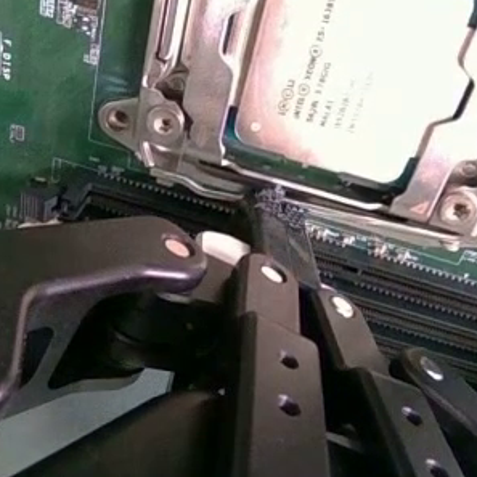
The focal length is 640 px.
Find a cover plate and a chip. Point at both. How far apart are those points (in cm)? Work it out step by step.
Cover plate: pixel (190, 28), depth ~ 13.2 cm
Chip: pixel (358, 60), depth ~ 12.7 cm
Difference in the image plane ~ 3.5 cm
Depth difference = 13.2 - 12.7 = 0.5 cm
Distance = sqrt(difference in the image plane**2 + depth difference**2) = sqrt(3.5**2 + 0.5**2) = 3.5 cm
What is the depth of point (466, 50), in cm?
12.4
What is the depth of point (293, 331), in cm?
10.6
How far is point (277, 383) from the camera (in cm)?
8.6
